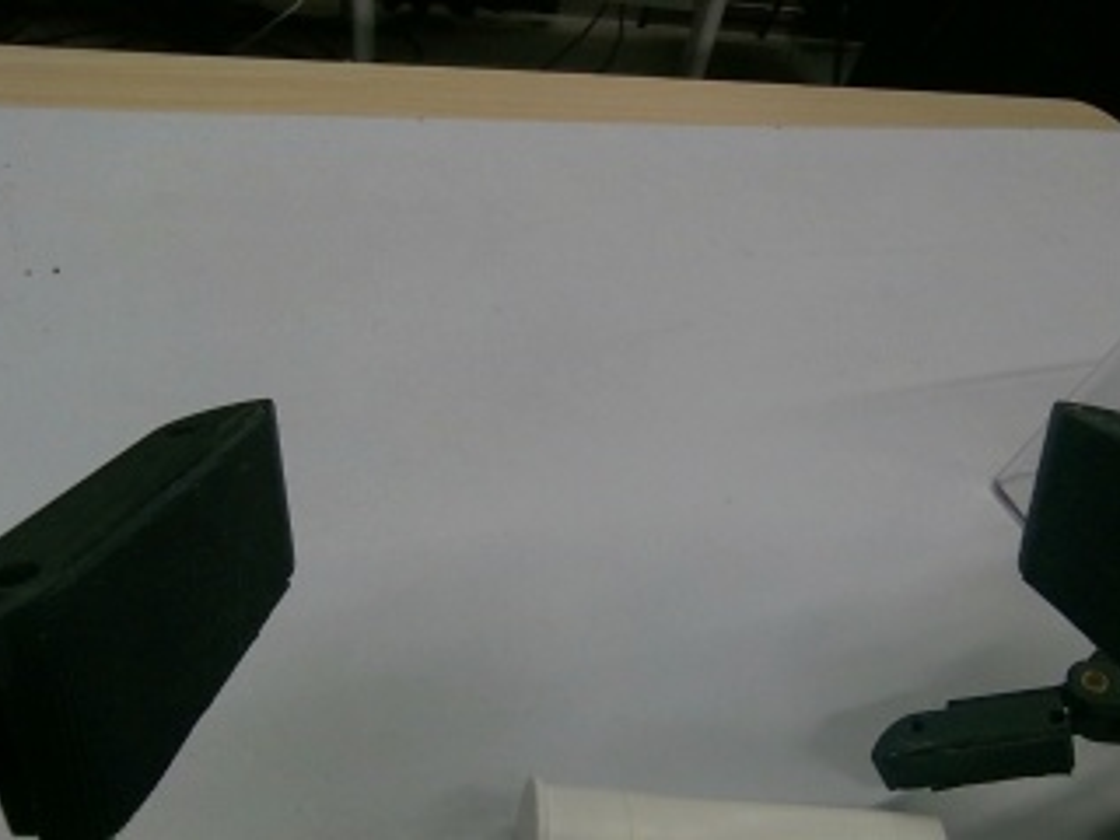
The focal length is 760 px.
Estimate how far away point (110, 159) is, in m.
0.283
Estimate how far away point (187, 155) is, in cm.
29.5
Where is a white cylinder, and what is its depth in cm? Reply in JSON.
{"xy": [593, 810], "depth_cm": 14.9}
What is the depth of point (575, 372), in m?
0.261
